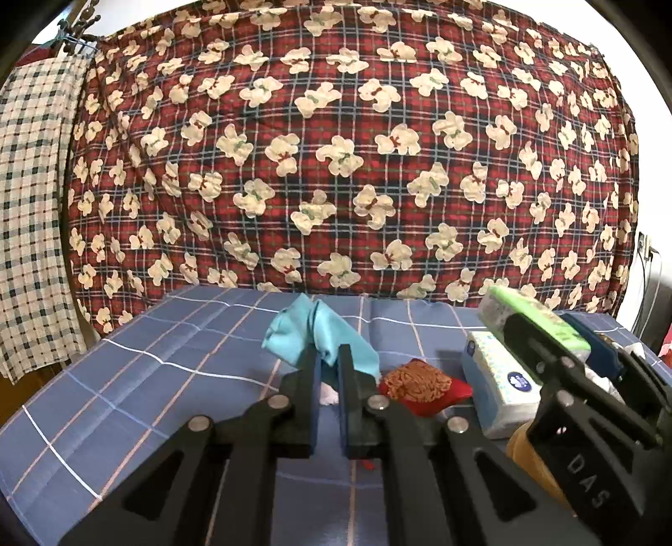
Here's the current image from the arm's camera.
Q: Depth of the point at [158, 138] minus depth of the blue checked counter at [138, 374]? I need it in mm.
A: 154 mm
Q: Say the depth of the light-blue cloth at [313, 334]. I need it in mm.
A: 118 mm
Q: Find the real distance, not the image one, between the point at [455, 252] and the light-blue cloth at [313, 334]. I need it in mm.
A: 408 mm
Q: Need depth of the point at [185, 112] from the camera. I need it in mm.
A: 362 mm
Q: how far away is the point at [364, 96] from the camera in this shot
I need it in mm.
A: 342 mm
Q: checking depth order, the point at [424, 334] or the point at [455, 252] nearer the camera?
A: The point at [424, 334]
